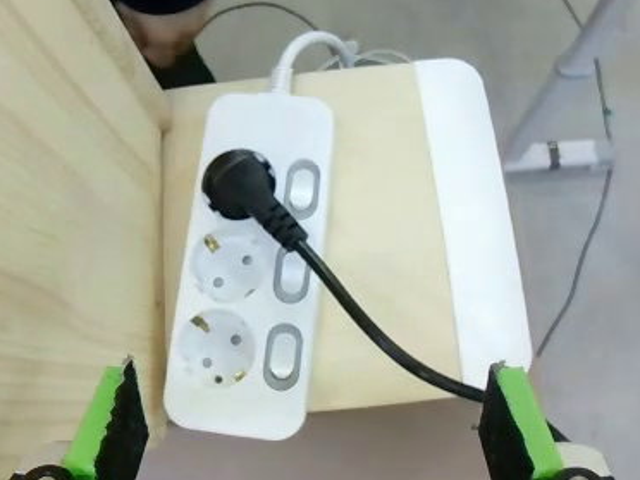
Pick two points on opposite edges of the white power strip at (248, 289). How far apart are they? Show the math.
True size ≈ 17.7 cm
Opposite edges: (230, 434), (273, 93)
Size in the image = √((273 − 230)² + (434 − 93)²) = 344 px
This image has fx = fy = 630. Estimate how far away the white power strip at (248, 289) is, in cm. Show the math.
Distance from the camera = focal length × true size ÷ size in the image = 630 × 17.7 ÷ 344 = 32.4 cm
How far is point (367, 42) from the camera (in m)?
1.466
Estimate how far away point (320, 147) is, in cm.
32.5
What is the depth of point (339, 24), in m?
1.487
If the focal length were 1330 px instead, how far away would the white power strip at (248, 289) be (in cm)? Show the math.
Distance from the camera = focal length × true size ÷ size in the image = 1330 × 17.7 ÷ 344 = 68.4 cm
